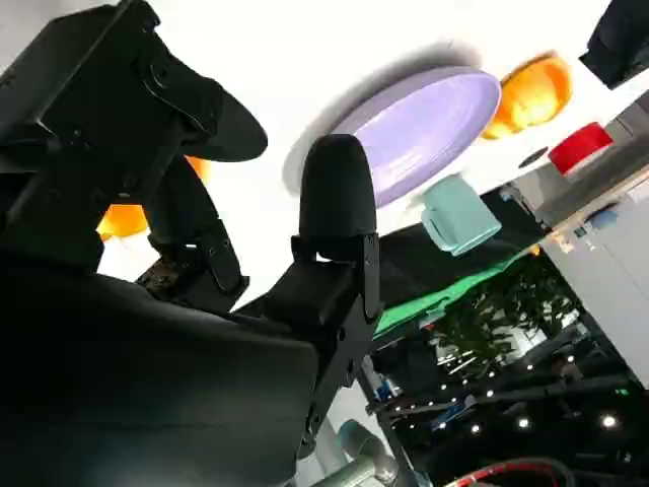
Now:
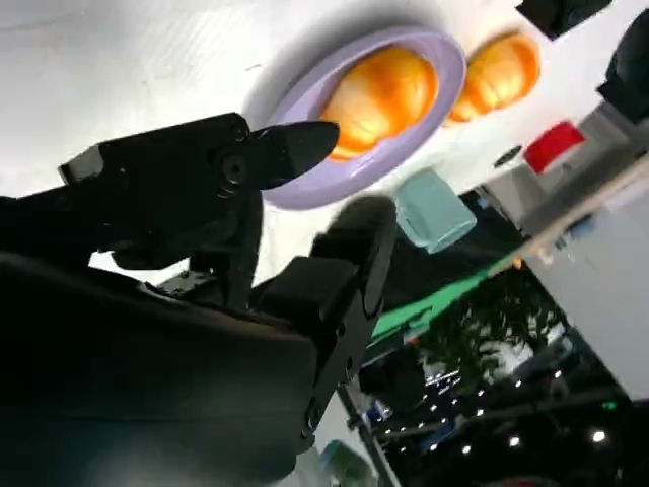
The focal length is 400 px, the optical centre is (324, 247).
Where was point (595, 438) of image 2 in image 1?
[605, 423]
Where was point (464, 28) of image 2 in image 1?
[501, 58]
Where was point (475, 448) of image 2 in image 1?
[483, 428]
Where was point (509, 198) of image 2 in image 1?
[531, 189]
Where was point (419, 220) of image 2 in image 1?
[443, 223]
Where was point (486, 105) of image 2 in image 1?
[518, 125]
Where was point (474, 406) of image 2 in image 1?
[484, 387]
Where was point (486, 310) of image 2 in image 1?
[500, 295]
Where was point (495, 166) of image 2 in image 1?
[519, 167]
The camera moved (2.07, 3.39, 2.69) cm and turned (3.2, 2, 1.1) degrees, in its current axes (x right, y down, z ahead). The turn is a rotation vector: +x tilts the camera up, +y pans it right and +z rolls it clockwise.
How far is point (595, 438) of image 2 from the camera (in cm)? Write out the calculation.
In image 1: (605, 423)
Lens distortion: small
Without the rotation = (605, 423) rotated by (-3.2, -2, -1.1) degrees = (595, 440)
Parallax in y = 440 - 438 = 2 px, too small to triangulate
Estimated depth ≈ 410.3 cm
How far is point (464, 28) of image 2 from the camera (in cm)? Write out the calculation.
In image 1: (501, 58)
Lens distortion: small
Without the rotation = (501, 58) rotated by (-3.2, -2, -1.1) degrees = (477, 84)
Parallax in y = 84 - 28 = 56 px
Pixels from centre = 84 - 247 = -163 px
Depth = (focal length * move down - pixels from centre * move ahead) / parallax = (400 * 3.39 - (-163) * 2.69) / 56 = (1356 - (-438.47)) / 56 = 1794.47 / 56 = 32.0 cm
